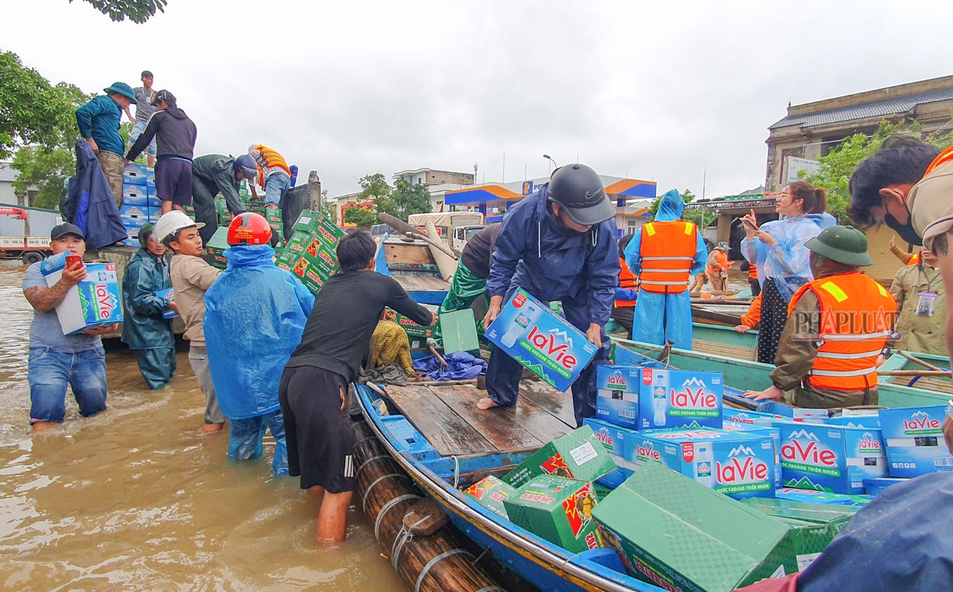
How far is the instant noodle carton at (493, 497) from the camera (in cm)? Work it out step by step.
Edge pixels: (464, 491), (508, 517)
Physical size ≈ 23.6 cm
Apparent size = sqrt((508 - 464)^2 + (517 - 491)^2) = 51 px
Focal length ≈ 510 px
Distance = focal length * physical size / apparent size = 510 * 23.6 / 51 = 236.0 cm
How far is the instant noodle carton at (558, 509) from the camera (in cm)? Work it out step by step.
Edge pixels: (503, 504), (597, 504)
Physical size ≈ 35.4 cm
Apparent size = 597 - 503 = 94 px
Distance = focal length * physical size / apparent size = 510 * 35.4 / 94 = 192.1 cm
